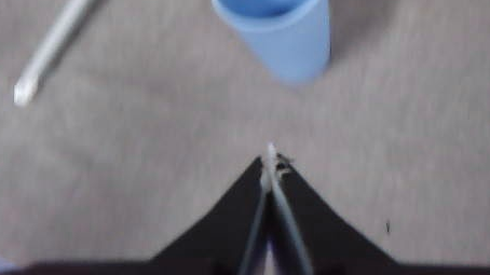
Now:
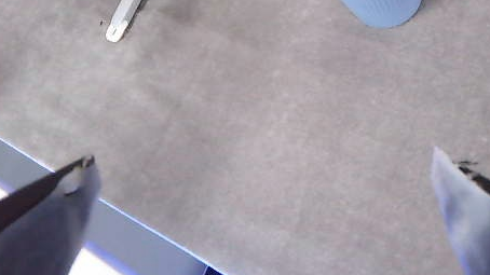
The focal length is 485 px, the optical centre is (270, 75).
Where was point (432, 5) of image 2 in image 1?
[338, 62]
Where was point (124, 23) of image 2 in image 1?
[33, 81]
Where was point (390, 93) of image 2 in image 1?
[304, 141]
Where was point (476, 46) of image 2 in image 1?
[378, 96]
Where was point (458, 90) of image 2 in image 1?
[365, 135]
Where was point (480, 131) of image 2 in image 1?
[387, 172]
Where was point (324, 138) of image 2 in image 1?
hidden
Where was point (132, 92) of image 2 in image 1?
[39, 152]
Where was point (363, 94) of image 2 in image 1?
[279, 143]
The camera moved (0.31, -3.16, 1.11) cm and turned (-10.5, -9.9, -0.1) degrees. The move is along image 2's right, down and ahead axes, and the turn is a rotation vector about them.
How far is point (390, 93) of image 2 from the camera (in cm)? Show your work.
In image 1: (304, 141)
Lens distortion: small
Without the rotation = (304, 141) rotated by (10.5, 9.9, 0.1) degrees = (390, 52)
Parallax in y = 52 - 93 = -41 px
Pixels from centre = 52 - 75 = -23 px
Depth = (focal length * move down - pixels from centre * move ahead) / parallax = (485 * (-3.16) - (-23) * 1.11) / (-41) = (-1532.6 - (-25.53)) / (-41) = -1507.07 / (-41) = 36.8 cm
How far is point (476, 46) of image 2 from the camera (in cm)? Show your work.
In image 1: (378, 96)
Lens distortion: small
Without the rotation = (378, 96) rotated by (10.5, 9.9, 0.1) degrees = (472, 5)
Parallax in y = 5 - 46 = -41 px
Pixels from centre = 5 - 75 = -70 px
Depth = (focal length * move down - pixels from centre * move ahead) / parallax = (485 * (-3.16) - (-70) * 1.11) / (-41) = (-1532.6 - (-77.7)) / (-41) = -1454.9 / (-41) = 35.5 cm
